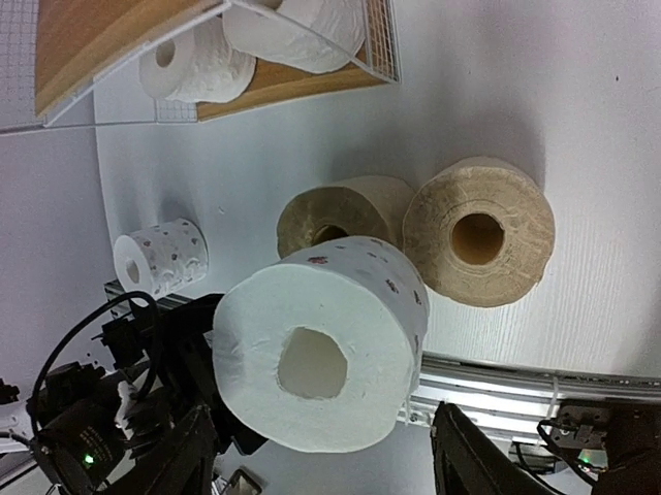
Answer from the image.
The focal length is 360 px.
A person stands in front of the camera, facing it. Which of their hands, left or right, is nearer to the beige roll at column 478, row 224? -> Left
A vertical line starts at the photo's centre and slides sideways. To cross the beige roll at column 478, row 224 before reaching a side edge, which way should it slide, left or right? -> Right
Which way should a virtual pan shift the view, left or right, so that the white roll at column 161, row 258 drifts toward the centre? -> Left
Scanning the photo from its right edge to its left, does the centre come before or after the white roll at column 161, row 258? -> Before
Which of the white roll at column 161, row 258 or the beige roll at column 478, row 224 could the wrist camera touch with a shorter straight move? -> The beige roll
